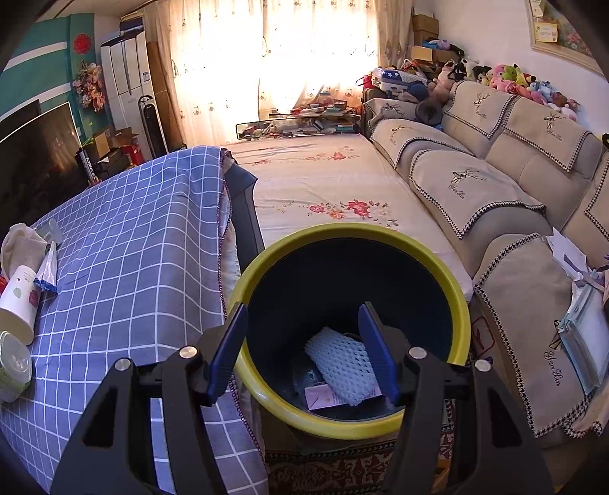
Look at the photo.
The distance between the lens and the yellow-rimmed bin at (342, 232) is 280 mm.
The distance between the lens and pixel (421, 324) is 243 mm.
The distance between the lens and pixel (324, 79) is 2054 mm.
